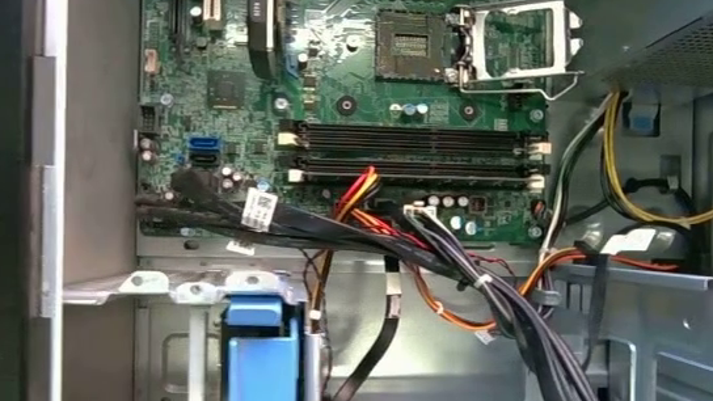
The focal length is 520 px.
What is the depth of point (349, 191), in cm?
24.4
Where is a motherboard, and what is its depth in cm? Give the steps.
Position in the image: (309, 50)
Endpoints: (140, 68), (533, 82)
Span in pixels = √((533 − 140)² + (82 − 68)²) = 393 px
Physical span ≈ 22.9 cm
Depth = focal length × physical span / span in pixels = 520 × 22.9 / 393 = 30.3 cm
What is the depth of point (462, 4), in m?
0.32
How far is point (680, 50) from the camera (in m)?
0.24
